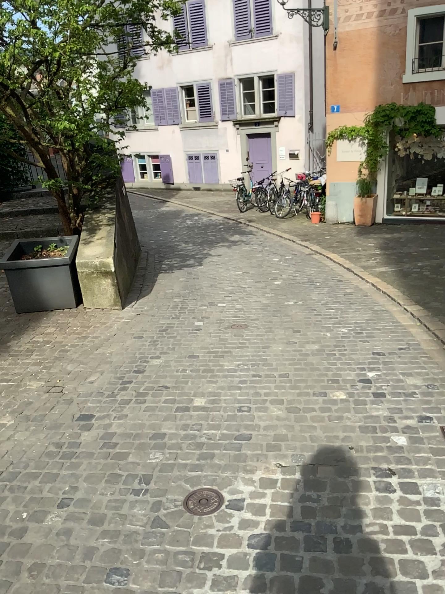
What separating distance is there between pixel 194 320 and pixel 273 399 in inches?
74.0

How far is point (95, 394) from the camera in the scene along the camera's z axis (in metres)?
3.44

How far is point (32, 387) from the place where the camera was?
3.62 meters

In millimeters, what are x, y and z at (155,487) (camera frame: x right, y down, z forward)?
(-324, 961, 2408)

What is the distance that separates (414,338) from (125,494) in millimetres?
2748

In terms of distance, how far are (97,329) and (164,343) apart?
2.73 ft

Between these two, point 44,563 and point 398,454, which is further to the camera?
point 398,454

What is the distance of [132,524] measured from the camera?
217cm

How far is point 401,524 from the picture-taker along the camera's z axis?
2.03m

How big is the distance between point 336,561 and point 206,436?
3.63 feet

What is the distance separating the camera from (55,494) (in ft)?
7.89

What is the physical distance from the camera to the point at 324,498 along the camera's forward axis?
7.29 feet

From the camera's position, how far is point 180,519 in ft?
7.13

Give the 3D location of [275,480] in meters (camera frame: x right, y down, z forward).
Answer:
(0.26, 0.92, 2.39)

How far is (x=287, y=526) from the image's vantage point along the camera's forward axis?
2080 mm

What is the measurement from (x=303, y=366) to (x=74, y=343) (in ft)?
6.92

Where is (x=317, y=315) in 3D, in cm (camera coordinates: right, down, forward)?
(95, 25, 487)

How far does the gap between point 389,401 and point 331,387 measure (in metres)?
0.40

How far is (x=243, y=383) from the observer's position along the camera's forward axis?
11.5ft
